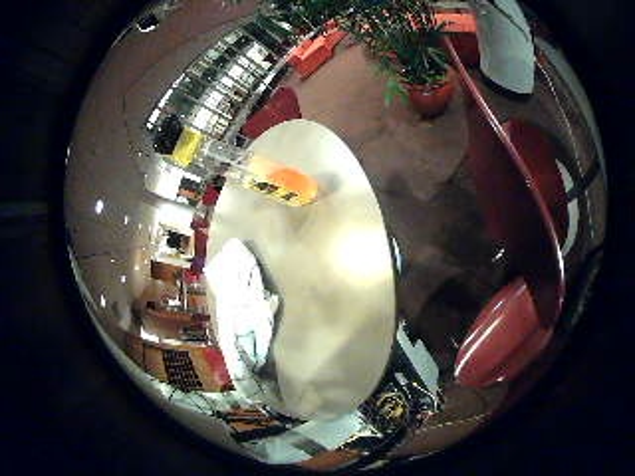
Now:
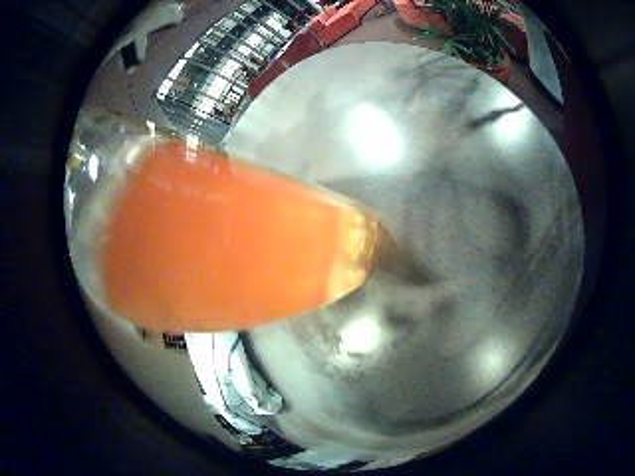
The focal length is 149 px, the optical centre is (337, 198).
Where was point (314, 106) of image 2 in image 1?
[293, 152]
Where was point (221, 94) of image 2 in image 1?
[206, 125]
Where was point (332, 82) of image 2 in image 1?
[299, 142]
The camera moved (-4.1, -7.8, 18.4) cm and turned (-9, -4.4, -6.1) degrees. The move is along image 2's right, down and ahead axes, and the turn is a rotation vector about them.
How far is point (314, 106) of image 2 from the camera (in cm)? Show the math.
Same point in image 1: (293, 152)
Lens distortion: too large to triangulate
Estimated depth: about 11.6 cm
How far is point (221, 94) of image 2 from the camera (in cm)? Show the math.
Same point in image 1: (206, 125)
Lens distortion: too large to triangulate
Estimated depth: about 295.5 cm
